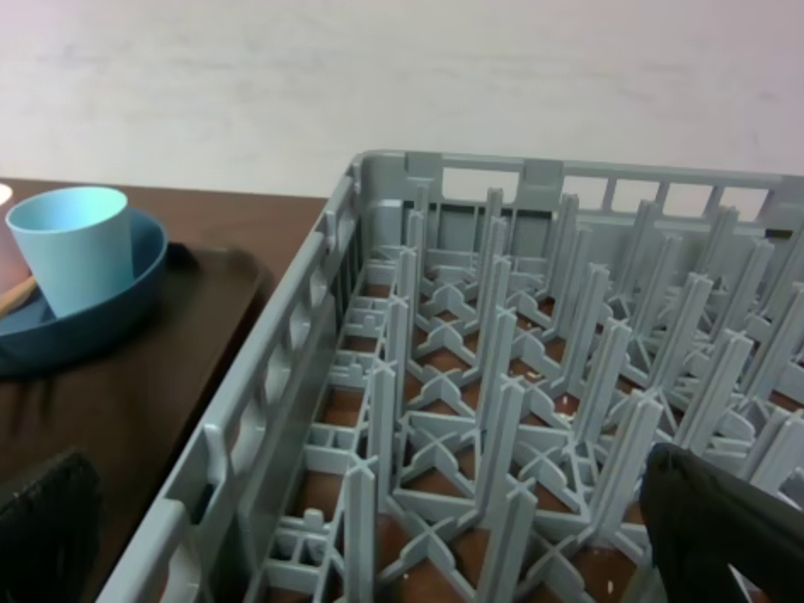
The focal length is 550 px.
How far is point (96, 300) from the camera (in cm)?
38.0
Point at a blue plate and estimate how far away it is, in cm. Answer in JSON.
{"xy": [31, 344], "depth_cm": 33.6}
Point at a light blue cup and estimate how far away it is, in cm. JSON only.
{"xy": [84, 208], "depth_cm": 39.3}
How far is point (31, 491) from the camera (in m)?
0.078
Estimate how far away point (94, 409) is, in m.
0.334
